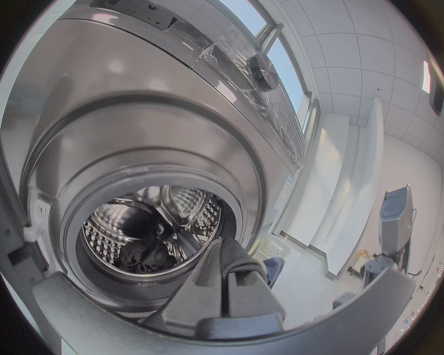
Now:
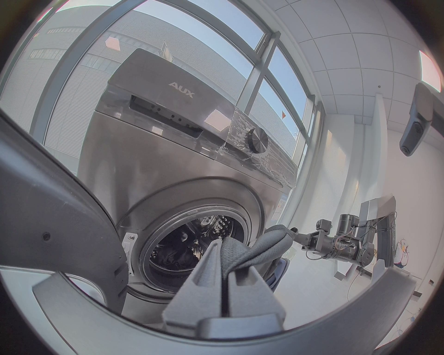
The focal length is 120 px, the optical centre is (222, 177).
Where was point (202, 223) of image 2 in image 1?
[183, 214]
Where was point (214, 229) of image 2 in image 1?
[198, 221]
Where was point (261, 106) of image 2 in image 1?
hidden
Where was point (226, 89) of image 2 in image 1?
hidden
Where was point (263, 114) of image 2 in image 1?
hidden
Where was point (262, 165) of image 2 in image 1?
[271, 112]
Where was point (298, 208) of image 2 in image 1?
[288, 205]
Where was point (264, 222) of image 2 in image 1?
[265, 210]
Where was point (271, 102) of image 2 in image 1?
hidden
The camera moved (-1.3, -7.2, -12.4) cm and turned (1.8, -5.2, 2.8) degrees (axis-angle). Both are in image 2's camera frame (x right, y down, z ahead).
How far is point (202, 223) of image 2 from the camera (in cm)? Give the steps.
Match in image 1: (183, 214)
Lens distortion: small
Corrected for the turn = (183, 214) rotated by (-1.8, 5.2, -2.8) degrees = (196, 219)
Parallax in x = 196 - 202 = -6 px, too small to triangulate
Depth by eye ≈ 63.6 cm
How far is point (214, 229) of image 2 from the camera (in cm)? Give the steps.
Match in image 1: (198, 221)
Lens distortion: small
Corrected for the turn = (198, 221) rotated by (-1.8, 5.2, -2.8) degrees = (211, 226)
Parallax in x = 211 - 214 = -3 px, too small to triangulate
Depth by eye ≈ 64.1 cm
